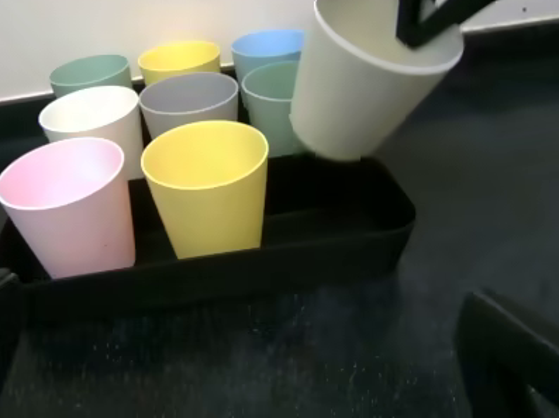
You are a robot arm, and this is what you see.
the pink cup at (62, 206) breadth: 0.067 m
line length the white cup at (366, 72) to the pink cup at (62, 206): 0.163 m
